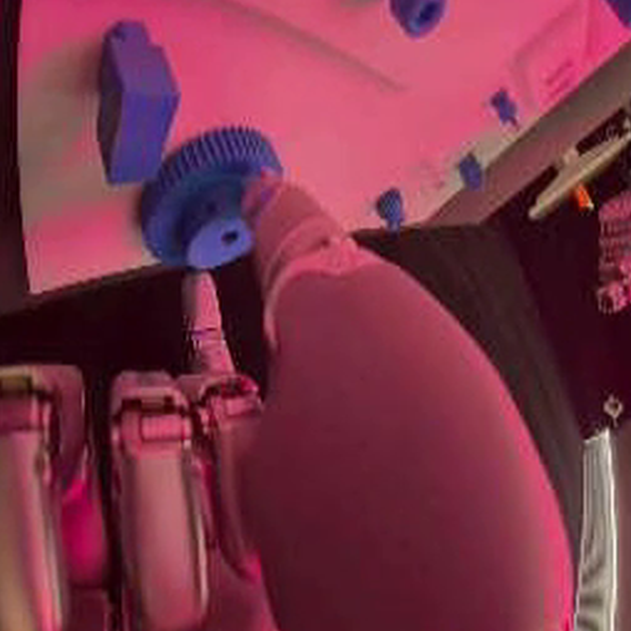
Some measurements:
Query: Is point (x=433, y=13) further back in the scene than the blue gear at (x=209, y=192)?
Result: No
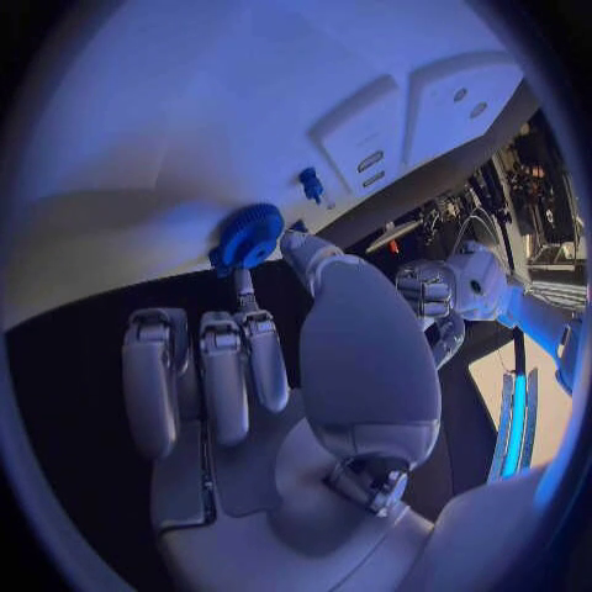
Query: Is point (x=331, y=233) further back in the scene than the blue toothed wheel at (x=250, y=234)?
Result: Yes
